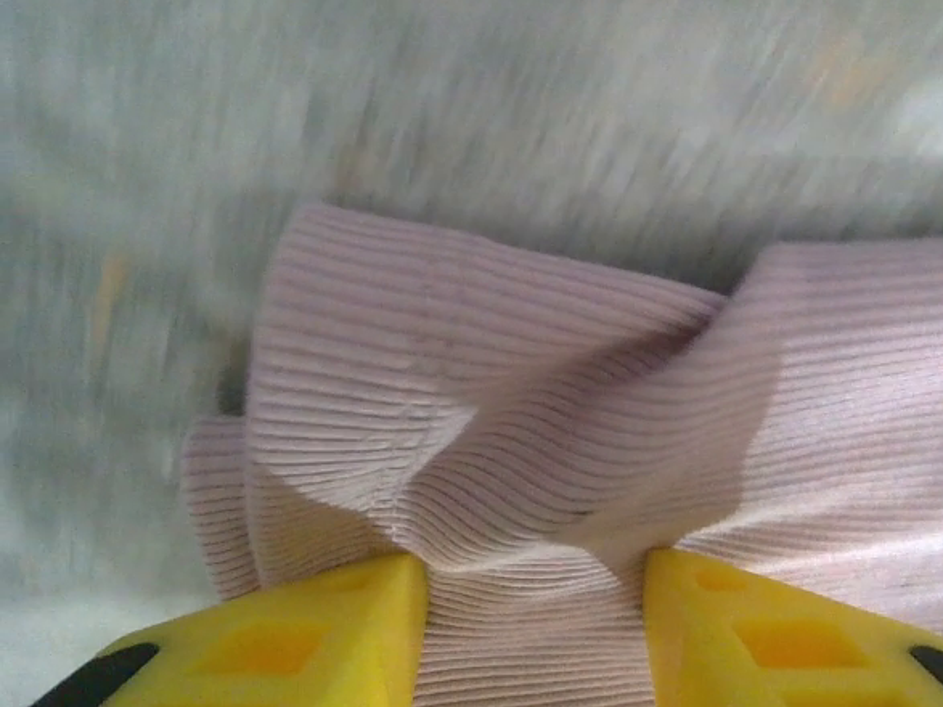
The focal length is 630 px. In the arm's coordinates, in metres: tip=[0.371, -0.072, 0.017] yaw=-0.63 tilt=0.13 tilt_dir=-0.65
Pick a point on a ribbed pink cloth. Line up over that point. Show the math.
Ribbed pink cloth: at (530, 444)
Where the gripper would land: (530, 585)
Error right in the picture ≈ -0.001 m
Error up in the picture ≈ 0.028 m
Picture right, in the arm's axes = (cos(yaw), sin(yaw)) = (cos(-0.63), sin(-0.63)) = (0.808, -0.589)
Picture up, in the arm's axes = (-sin(yaw), cos(yaw)) = (0.589, 0.808)
Move = error right × picture right + error up × picture up = -0.001 × (0.808, -0.589) + 0.028 × (0.589, 0.808) = (0.016, 0.023) m
Target = tip + move = (0.371, -0.072) + (0.016, 0.023) = (0.387, -0.049) m
Distance to move = √(0.016² + 0.023²) = 0.028 m
Lined up before the move (within 0.02 m)? 0.028 ≥ 0.02, so no
